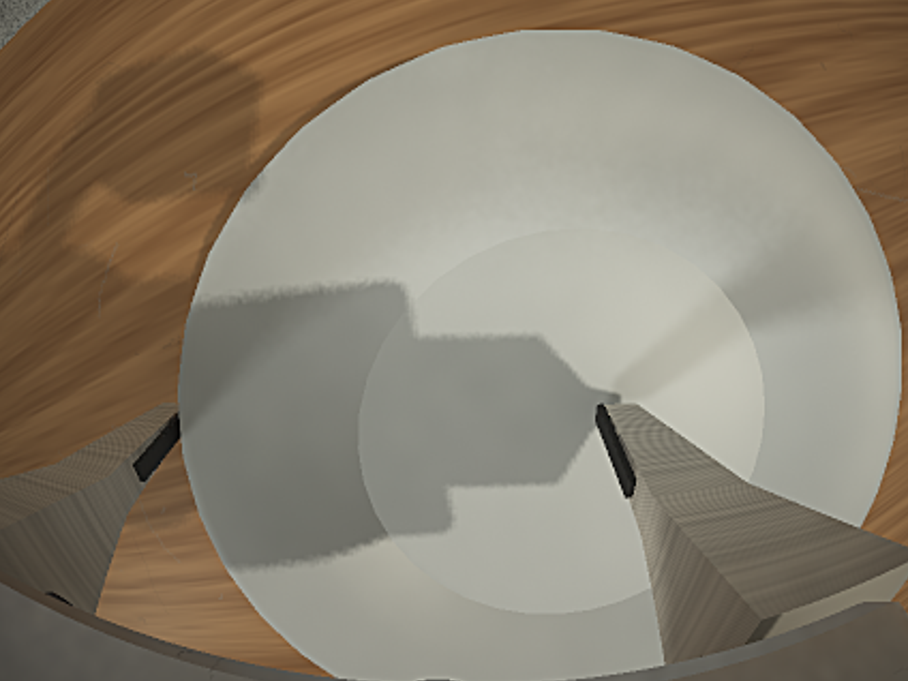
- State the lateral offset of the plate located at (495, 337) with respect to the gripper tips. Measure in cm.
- Right 2.3 centimetres.
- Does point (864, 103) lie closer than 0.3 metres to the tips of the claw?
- Yes.
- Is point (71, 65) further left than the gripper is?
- Yes.
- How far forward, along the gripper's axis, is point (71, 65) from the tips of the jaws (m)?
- 0.030 metres.
